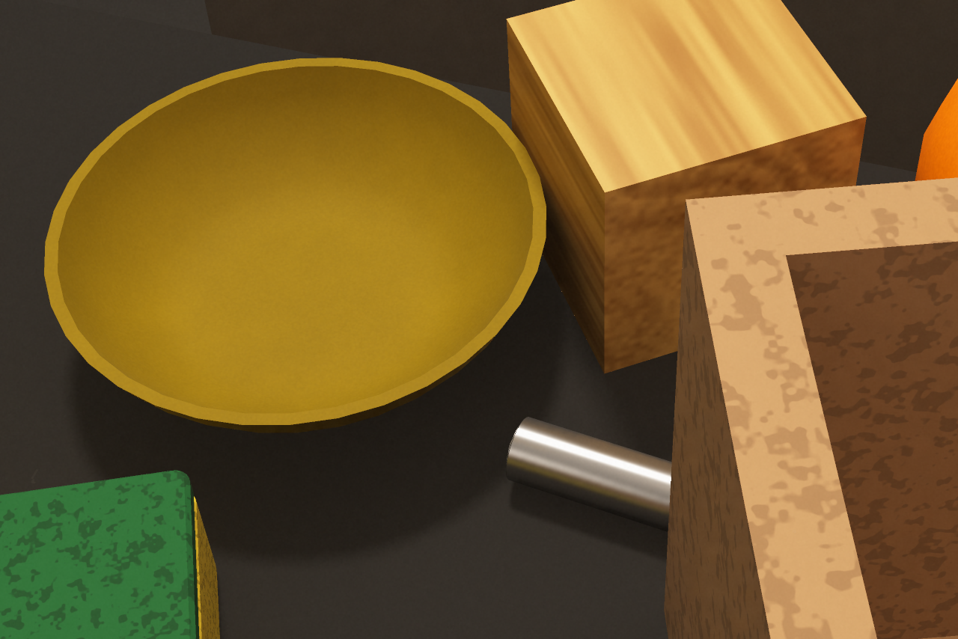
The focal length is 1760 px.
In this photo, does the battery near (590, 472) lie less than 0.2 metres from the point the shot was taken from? Nope.
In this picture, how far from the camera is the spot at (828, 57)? It's about 0.763 metres away.
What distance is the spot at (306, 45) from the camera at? The depth is 0.866 metres.
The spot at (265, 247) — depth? Around 0.428 metres.
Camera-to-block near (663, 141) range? It's 0.366 metres away.
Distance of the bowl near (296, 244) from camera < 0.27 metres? Nope.
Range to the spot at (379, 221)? That's 0.431 metres.
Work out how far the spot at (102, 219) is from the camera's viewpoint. I'd estimate 0.414 metres.
